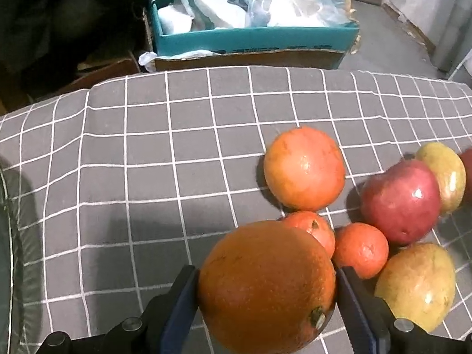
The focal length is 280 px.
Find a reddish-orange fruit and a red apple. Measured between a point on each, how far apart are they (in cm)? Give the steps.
Reddish-orange fruit: at (266, 281), depth ~ 9.2 cm
Red apple: at (399, 200), depth ~ 19.3 cm
Gap across the image ~ 10.4 cm
Depth gap = 19.3 - 9.2 = 10.1 cm
Straight-line distance = sqrt(gap across the image**2 + depth gap**2) = sqrt(10.4**2 + 10.1**2) = 14.5 cm
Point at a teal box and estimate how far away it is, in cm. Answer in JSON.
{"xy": [249, 39], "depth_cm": 37.0}
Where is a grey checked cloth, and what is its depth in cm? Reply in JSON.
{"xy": [136, 172], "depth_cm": 20.5}
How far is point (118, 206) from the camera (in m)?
0.19
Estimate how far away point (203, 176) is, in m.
0.22
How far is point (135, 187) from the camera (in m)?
0.20
